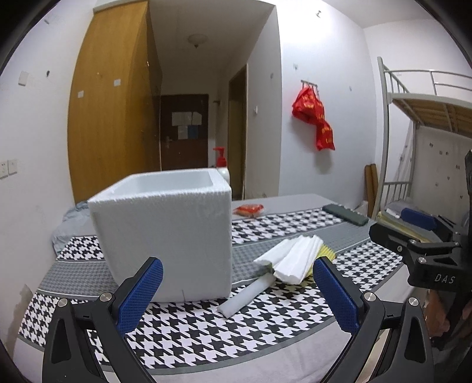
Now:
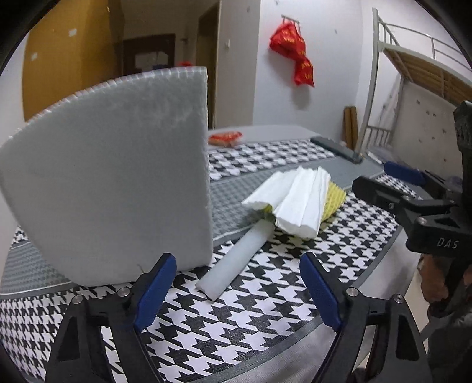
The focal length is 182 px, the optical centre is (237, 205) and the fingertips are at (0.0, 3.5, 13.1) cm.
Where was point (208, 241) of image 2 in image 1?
[228, 282]
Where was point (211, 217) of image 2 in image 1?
[231, 268]
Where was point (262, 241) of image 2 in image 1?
[265, 286]
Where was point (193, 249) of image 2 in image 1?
[218, 285]
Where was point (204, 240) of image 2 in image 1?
[225, 280]
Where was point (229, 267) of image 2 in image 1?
[240, 300]
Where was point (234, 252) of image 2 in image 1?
[245, 291]
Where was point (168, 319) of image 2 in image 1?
[195, 326]
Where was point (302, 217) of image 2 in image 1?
[292, 270]
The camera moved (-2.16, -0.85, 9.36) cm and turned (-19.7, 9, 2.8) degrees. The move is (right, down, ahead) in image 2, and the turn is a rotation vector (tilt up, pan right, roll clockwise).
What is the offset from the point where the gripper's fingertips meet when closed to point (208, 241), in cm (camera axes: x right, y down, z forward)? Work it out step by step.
Match in image 1: (228, 282)
Lens distortion: too large to triangulate
Depth ~ 14.1 cm
Right of the camera = (x - centre x) * depth / focal length = (208 - 237) * 14.1 / 182 = -2.2 cm
Down from the camera = (y - centre y) * depth / focal length = (241 - 205) * 14.1 / 182 = 2.8 cm
From the fingertips = (right, down, depth) - fingertips = (-2.2, 2.8, 14.1) - (0.0, 3.5, 13.1) = (-2.2, -0.7, 1.0) cm
If I closed now, would that point be between the fingertips? maybe
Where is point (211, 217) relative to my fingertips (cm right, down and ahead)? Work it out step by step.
Match in image 1: (231, 268)
Lens distortion: too large to triangulate
Depth ~ 13.0 cm
Right of the camera = (x - centre x) * depth / focal length = (211 - 237) * 13.0 / 182 = -1.9 cm
Down from the camera = (y - centre y) * depth / focal length = (217 - 205) * 13.0 / 182 = 0.9 cm
From the fingertips = (right, down, depth) - fingertips = (-1.9, 0.9, 13.0) - (0.0, 3.5, 13.1) = (-1.9, -2.6, -0.1) cm
If I closed now, would that point be between the fingertips? no
